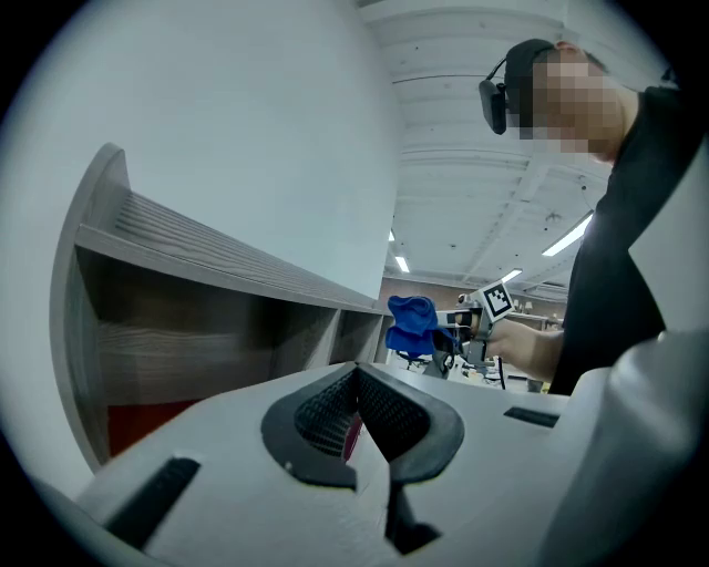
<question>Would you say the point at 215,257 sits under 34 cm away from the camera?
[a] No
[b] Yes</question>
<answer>b</answer>
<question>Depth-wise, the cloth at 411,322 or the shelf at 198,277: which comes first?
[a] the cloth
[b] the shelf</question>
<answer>b</answer>
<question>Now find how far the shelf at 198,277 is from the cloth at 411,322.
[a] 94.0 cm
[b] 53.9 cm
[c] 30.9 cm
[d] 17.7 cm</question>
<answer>c</answer>
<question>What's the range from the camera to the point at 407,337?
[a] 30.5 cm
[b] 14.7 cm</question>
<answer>a</answer>
